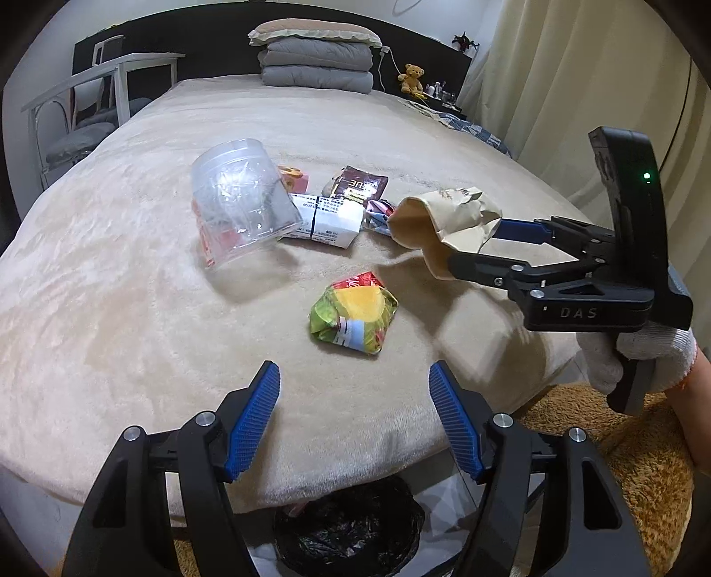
depth at point (x=303, y=111): 22 inches
range to point (x=268, y=226): 6 inches
depth of point (x=142, y=342): 5 inches
